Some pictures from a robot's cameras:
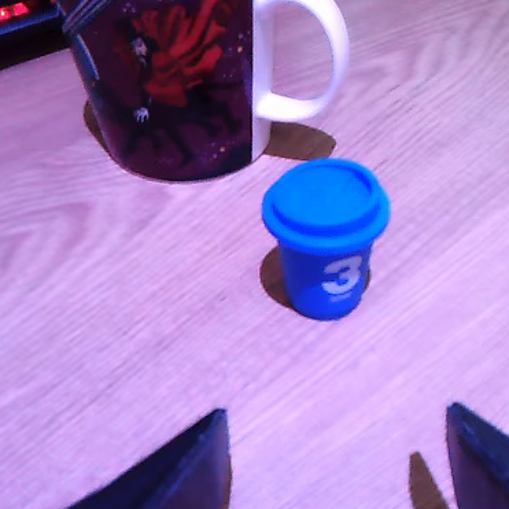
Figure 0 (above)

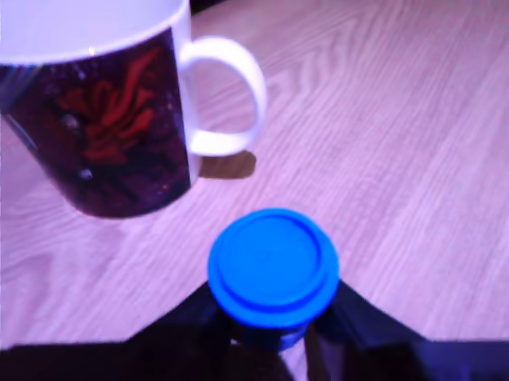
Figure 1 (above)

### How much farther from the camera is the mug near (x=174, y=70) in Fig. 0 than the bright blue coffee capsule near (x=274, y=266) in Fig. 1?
125mm.

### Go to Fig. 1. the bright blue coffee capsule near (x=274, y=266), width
32mm.

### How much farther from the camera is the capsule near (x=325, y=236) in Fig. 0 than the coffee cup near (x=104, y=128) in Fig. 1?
44mm.

